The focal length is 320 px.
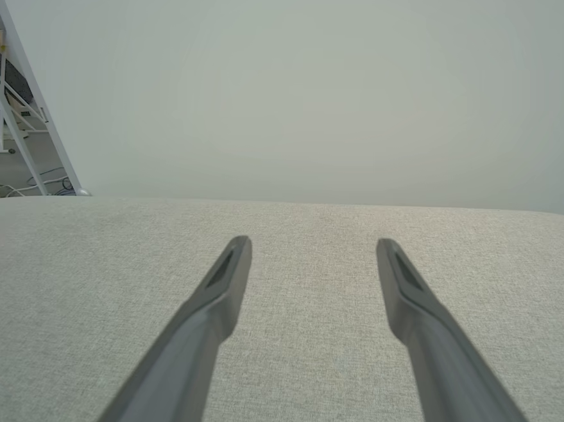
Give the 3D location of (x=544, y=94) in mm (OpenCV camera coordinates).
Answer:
(448, -200, 501)

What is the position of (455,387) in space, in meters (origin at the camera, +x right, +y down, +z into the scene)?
(0.034, 0.034, 0.057)

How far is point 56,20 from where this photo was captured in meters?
0.628

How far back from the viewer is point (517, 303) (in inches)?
10.52

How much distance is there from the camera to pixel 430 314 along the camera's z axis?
72 millimetres

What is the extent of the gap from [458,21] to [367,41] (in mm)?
144

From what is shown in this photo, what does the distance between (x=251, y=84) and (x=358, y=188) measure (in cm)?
30.0

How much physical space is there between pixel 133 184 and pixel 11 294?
20.17 inches

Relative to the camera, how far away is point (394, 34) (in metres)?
0.511

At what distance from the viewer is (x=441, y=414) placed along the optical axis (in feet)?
0.189

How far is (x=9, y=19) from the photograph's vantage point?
0.649 m

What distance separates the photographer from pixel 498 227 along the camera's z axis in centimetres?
38.1

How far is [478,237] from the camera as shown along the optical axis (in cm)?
36.0

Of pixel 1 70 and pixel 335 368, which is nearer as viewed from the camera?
pixel 335 368

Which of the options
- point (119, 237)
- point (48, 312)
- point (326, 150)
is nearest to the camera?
point (48, 312)

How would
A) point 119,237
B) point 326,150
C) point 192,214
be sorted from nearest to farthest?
1. point 119,237
2. point 192,214
3. point 326,150

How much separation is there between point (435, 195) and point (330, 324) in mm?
485

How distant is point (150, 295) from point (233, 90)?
0.447 m

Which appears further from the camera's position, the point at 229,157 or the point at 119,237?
the point at 229,157

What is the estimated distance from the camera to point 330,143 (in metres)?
0.630

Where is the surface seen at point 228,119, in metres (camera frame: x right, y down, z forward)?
(-0.108, -0.188, 0.655)

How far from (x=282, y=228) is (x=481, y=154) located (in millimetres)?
439

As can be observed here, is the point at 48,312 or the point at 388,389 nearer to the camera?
the point at 388,389
